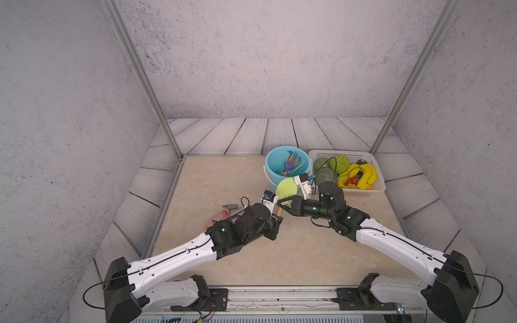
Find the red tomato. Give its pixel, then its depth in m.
(355, 181), 0.992 m
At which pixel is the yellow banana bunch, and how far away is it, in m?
(369, 176), 0.974 m
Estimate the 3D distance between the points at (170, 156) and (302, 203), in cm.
87.7
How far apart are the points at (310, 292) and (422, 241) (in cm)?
54.4
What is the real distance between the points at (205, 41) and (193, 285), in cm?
89.4
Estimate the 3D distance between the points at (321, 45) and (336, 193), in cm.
62.9
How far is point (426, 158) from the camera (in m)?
0.857
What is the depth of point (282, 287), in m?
0.783
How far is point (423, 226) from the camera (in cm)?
87.6
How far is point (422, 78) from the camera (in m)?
0.873
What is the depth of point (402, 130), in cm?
100.7
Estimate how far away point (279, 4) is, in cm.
73.0
